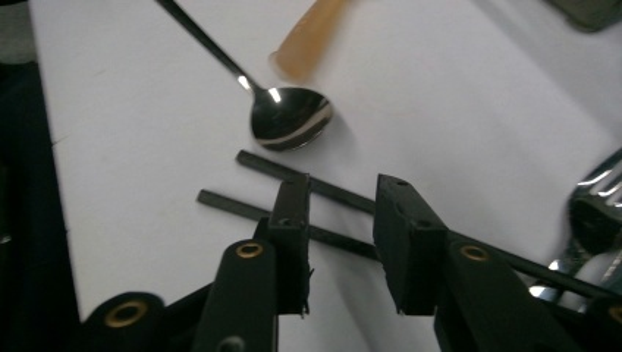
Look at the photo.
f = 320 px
(1) Looking at this photo, what's the depth of the surface at (461, 93)?
Solution: 0.153 meters
(2) Estimate the distance from the camera to the black chopsticks seen at (330, 194).
Solution: 0.137 meters
(3) Which of these is closer to the viewer: the surface at (298, 283) or the surface at (448, 204)?
Solution: The surface at (298, 283)
(4) Tell me the distance from the camera to the metal spoon seen at (289, 122).
Solution: 0.144 meters
(5) From where the camera sits, does the surface at (285, 94) lie nearer than the surface at (386, 324)? Reply YES or NO.
Solution: NO
(6) What's the distance between the surface at (298, 283) and the metal spoon seen at (289, 122)?
Solution: 0.088 meters
